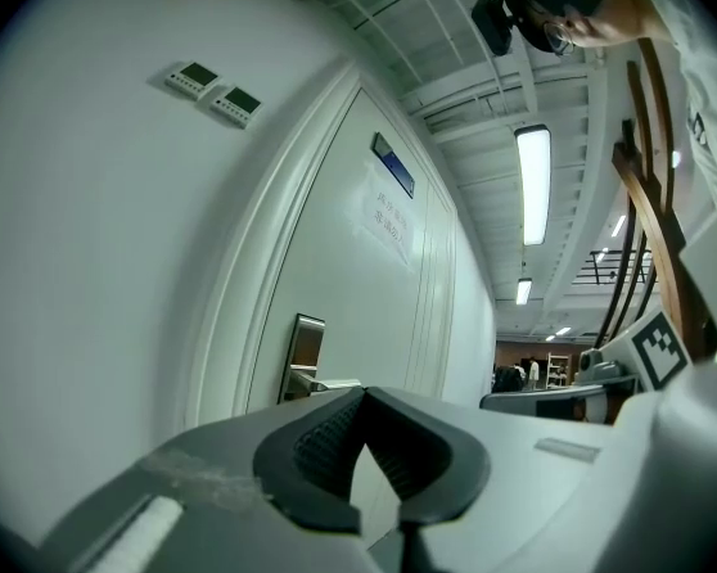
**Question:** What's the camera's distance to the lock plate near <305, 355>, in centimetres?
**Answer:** 37.6 centimetres

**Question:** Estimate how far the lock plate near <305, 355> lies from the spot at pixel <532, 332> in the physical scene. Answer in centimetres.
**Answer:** 654.8 centimetres

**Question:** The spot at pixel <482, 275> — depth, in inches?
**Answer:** 82.0 inches

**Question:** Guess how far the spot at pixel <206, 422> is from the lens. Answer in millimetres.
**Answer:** 221 millimetres

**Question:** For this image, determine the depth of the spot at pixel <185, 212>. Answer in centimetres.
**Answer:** 22.8 centimetres

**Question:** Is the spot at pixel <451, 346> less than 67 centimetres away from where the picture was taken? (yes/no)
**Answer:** no

